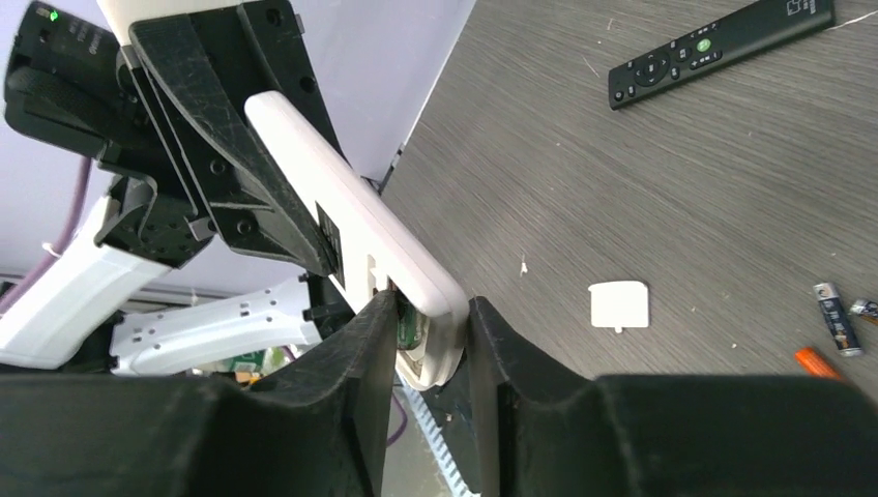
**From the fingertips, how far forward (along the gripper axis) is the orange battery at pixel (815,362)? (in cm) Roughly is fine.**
In the pointing direction, the distance still to close between the jaws and the orange battery at pixel (815,362) is 3 centimetres.

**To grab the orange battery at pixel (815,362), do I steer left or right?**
To grasp the orange battery at pixel (815,362), the jaws have to slide right.

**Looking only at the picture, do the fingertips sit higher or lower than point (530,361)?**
The fingertips are higher in the picture.

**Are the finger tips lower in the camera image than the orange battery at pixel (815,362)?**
Nope.

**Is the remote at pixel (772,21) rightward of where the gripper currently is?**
Yep.

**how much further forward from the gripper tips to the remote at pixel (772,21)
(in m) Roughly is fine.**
Projected onto the approach axis, the distance from the fingertips to the remote at pixel (772,21) comes to 0.23 metres.

